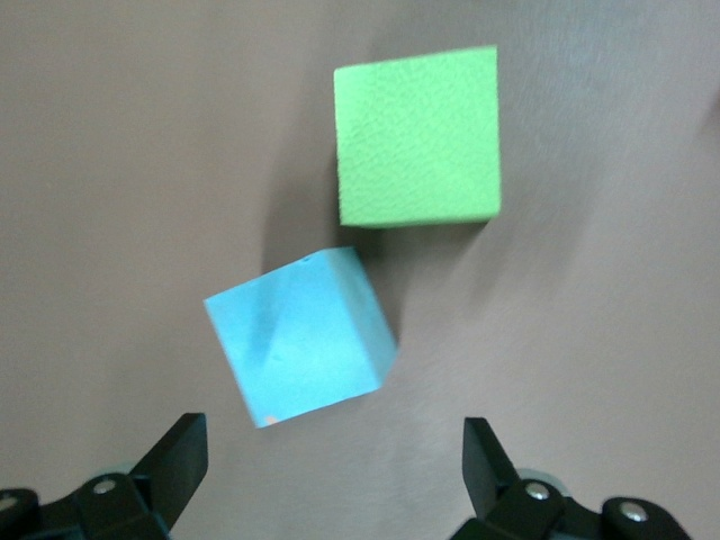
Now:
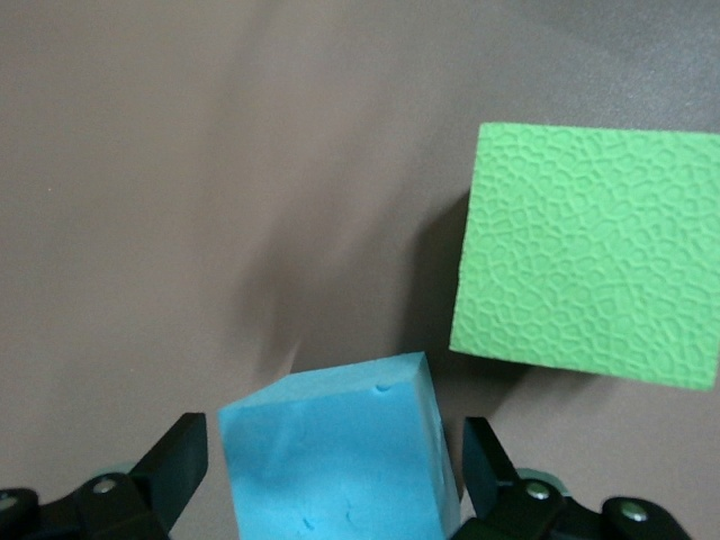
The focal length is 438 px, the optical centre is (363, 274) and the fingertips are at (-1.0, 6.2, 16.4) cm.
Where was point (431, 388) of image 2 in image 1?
[359, 271]
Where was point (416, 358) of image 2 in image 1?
[342, 248]
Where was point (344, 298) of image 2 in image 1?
[288, 220]
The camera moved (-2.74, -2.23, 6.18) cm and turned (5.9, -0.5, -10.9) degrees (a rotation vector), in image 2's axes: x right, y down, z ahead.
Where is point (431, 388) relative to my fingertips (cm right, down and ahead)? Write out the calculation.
Match in image 1: (359, 271)
Lens distortion: small
Corrected for the turn = (359, 271) rotated by (-5.9, 0.5, 10.9) degrees = (359, 316)
Parallax in x = 359 - 431 = -72 px
Pixels from centre = 359 - 363 = -4 px
Depth = (focal length * move right - pixels from centre * move ahead) / parallax = (438 * (-2.74) - (-4) * 6.18) / (-72) = (-1200.12 - (-24.72)) / (-72) = -1175.4 / (-72) = 16.3 cm
Right of the camera = (x - centre x) * depth / focal length = (431 - 363) * 16.3 / 438 = 2.5 cm
Down from the camera = (y - centre y) * depth / focal length = (388 - 274) * 16.3 / 438 = 4.2 cm
From the fingertips = (right, down, depth) - fingertips = (2.5, 4.2, 16.3) - (-1.0, 6.2, 16.4) = (3.5, -2.0, -0.1) cm
Would the fingertips close on that exact spot? no
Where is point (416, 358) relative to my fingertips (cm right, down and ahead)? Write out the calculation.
Match in image 1: (342, 248)
Lens distortion: small
Corrected for the turn = (342, 248) rotated by (-5.9, 0.5, 10.9) degrees = (347, 290)
Parallax in x = 347 - 416 = -69 px
Pixels from centre = 347 - 363 = -16 px
Depth = (focal length * move right - pixels from centre * move ahead) / parallax = (438 * (-2.74) - (-16) * 6.18) / (-69) = (-1200.12 - (-98.88)) / (-69) = -1101.24 / (-69) = 16.0 cm
Right of the camera = (x - centre x) * depth / focal length = (416 - 363) * 16.0 / 438 = 1.9 cm
Down from the camera = (y - centre y) * depth / focal length = (358 - 274) * 16.0 / 438 = 3.1 cm
From the fingertips = (right, down, depth) - fingertips = (1.9, 3.1, 16.0) - (-1.0, 6.2, 16.4) = (2.9, -3.1, -0.4) cm
Would the fingertips close on that exact spot? no
